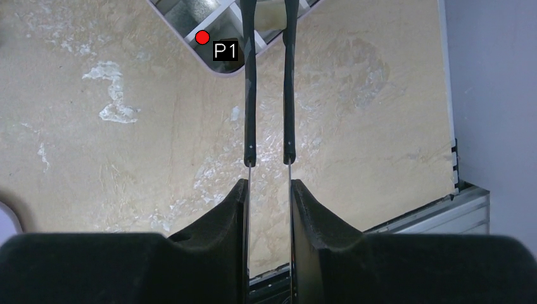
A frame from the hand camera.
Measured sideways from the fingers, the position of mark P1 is 57 millimetres left.
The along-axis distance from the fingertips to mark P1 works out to 138 millimetres.
